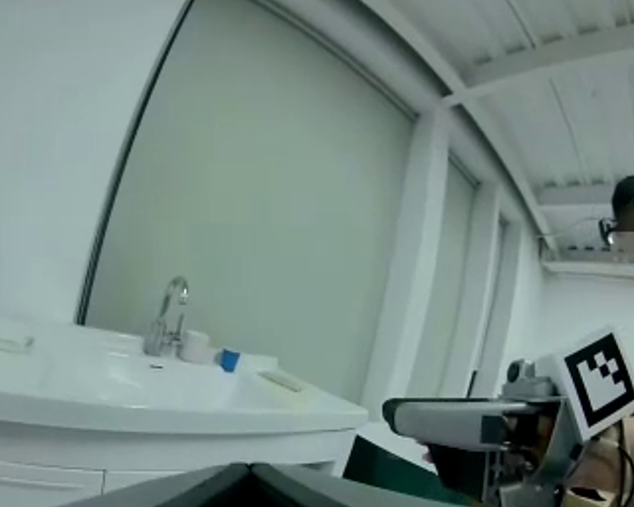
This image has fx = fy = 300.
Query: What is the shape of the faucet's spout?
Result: The spout is curved like an upside-down hook.
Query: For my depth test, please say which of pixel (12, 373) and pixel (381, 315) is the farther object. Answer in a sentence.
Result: That's pixel (381, 315).
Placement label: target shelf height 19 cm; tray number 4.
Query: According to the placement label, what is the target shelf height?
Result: The target shelf height is 19 cm.
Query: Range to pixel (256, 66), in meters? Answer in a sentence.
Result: It's 1.33 m away.
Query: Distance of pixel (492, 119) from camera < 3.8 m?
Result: Yes.
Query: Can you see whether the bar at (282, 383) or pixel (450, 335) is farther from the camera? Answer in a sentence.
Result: The farther one is pixel (450, 335).
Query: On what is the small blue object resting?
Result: On the white sink counter.
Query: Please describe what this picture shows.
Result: The picture shows a white room with a sink and a curved metal faucet, a large pale panel behind the counter, and a mechanical device bearing a black-and-white marker on the right.
